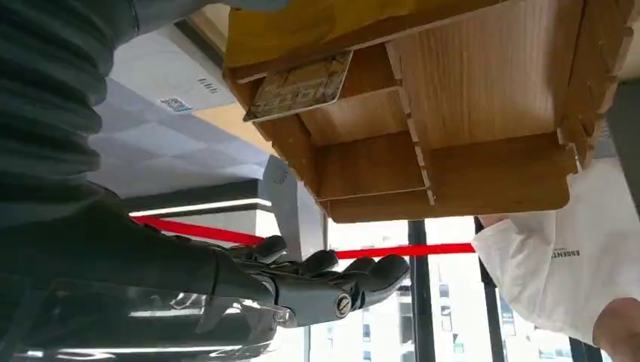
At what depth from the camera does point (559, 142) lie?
0.242 metres

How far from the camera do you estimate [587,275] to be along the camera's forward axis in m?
0.798

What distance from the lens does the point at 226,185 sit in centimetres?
353.6

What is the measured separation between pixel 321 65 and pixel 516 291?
95.2 cm

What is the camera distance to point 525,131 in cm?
25.2

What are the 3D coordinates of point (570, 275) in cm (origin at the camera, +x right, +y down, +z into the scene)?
(63.0, 23.4, 81.5)

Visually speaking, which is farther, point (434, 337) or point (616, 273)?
point (434, 337)

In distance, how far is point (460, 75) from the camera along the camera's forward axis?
0.223 meters

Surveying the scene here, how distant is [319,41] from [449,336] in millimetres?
3655

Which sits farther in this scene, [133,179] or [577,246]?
[133,179]

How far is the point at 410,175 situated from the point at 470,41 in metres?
0.103

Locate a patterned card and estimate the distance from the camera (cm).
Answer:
[298,86], 16.8 cm

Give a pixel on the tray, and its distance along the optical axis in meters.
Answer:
(468,99), 0.237 meters

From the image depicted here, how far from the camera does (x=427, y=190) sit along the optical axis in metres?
0.255

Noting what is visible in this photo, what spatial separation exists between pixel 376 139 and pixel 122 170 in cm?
344.1

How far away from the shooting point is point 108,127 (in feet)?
7.262

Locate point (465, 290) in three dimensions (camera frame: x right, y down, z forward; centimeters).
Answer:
(145.4, 108.3, 326.6)

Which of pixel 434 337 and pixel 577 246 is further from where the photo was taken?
pixel 434 337

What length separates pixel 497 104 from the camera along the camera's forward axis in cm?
23.7
